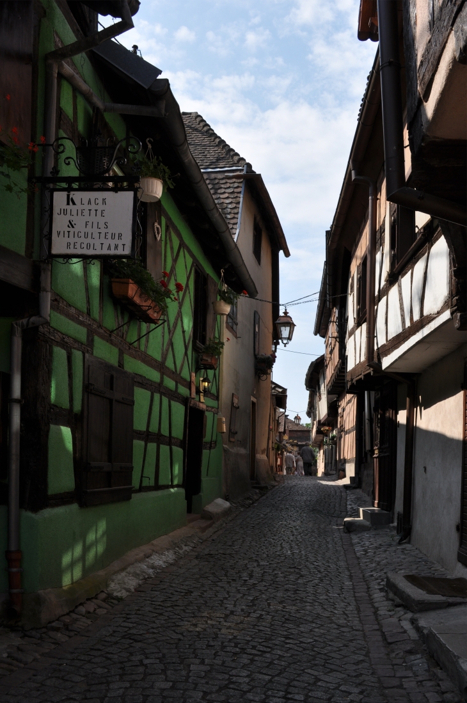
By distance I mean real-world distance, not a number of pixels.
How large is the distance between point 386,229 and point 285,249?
13.1 m

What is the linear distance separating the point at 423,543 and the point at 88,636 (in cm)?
472

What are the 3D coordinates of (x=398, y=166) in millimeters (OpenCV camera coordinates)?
(1441, -1617, 6258)

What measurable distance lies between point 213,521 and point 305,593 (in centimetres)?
495

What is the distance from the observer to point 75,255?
527 centimetres

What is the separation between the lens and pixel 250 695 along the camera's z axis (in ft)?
12.5

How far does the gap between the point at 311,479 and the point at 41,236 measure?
816 inches

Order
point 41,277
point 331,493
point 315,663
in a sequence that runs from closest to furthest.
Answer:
1. point 315,663
2. point 41,277
3. point 331,493

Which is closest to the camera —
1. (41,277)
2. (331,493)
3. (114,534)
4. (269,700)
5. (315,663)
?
(269,700)

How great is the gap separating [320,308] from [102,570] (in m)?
21.1

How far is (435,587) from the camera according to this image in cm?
594

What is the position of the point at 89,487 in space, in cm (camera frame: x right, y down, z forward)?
(-126, 119, 625)

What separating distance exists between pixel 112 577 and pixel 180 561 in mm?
1699

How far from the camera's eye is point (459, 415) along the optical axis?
722 centimetres

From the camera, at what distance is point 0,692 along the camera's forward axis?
3801 millimetres

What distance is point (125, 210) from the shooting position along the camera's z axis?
533 cm

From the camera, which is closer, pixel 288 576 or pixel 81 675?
pixel 81 675

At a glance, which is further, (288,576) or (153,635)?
(288,576)

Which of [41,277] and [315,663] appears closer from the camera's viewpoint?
[315,663]

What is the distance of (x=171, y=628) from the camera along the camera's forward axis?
518cm

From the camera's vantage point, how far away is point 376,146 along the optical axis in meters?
10.6

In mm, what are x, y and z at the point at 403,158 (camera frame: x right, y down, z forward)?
(1503, -1709, 6328)

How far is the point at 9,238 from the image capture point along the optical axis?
16.5 feet
